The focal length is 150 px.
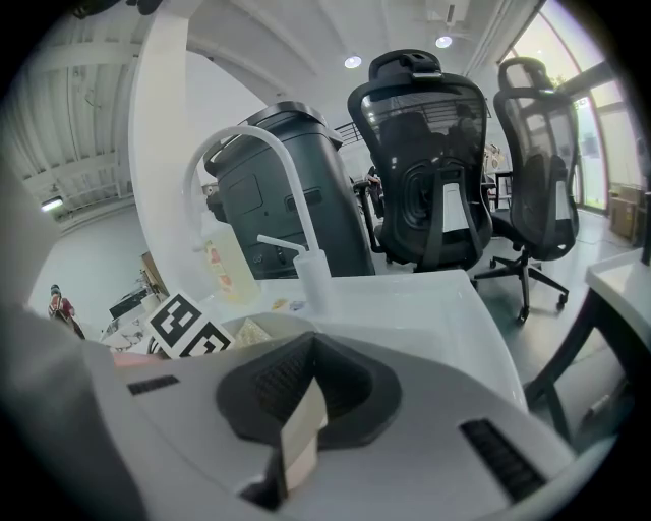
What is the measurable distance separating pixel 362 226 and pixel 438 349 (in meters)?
0.546

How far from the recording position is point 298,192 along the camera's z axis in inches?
8.43

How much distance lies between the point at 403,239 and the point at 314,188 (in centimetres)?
36.9

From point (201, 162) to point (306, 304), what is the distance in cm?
70.9

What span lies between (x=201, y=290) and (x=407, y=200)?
32.61 inches

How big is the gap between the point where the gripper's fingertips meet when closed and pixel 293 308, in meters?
0.226

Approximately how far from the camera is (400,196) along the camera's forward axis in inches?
19.96

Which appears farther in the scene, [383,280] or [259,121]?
[259,121]

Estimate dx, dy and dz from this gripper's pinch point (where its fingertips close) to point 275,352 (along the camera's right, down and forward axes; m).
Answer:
(-0.017, -0.002, -0.030)

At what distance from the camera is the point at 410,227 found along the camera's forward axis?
534mm

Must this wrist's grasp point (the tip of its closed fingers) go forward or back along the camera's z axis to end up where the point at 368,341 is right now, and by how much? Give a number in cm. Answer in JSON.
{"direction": "forward", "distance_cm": 10.5}

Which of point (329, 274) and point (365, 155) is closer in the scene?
point (329, 274)

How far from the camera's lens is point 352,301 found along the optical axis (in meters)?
0.275

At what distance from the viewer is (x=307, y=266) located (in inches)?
9.64

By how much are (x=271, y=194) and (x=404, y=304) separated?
0.500 meters

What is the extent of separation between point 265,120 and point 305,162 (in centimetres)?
18.8

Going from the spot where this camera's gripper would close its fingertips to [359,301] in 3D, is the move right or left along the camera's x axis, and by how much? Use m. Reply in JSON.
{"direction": "right", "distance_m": 0.080}

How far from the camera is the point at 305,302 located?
0.328 m

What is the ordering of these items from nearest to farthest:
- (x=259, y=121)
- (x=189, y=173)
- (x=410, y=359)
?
(x=410, y=359), (x=189, y=173), (x=259, y=121)

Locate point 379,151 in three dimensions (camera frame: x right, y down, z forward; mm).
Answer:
(203, -366, 432)

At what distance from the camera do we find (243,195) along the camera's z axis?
1.717ft

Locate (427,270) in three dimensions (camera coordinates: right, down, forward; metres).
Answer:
(0.398, 0.037, 0.495)

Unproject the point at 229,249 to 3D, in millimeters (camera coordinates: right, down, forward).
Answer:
(-226, -26, 355)

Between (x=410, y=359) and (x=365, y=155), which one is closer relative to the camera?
(x=410, y=359)

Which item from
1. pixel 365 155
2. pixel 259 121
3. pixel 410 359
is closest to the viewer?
pixel 410 359

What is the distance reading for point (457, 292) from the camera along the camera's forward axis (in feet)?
0.630

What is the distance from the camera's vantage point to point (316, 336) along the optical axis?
9.8cm
